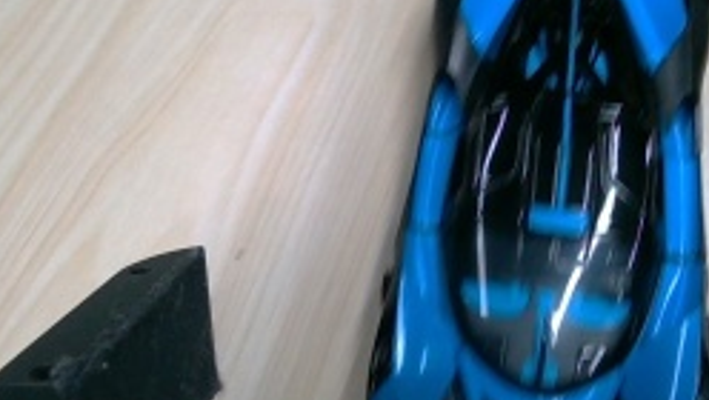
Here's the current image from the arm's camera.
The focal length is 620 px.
more distant of the point at <507, 4> / the point at <395, 98> = The point at <395, 98>
measured depth of the point at <90, 184> = 7.0 in
measured distance the point at <507, 4> to the point at <267, 61> = 2.9 in
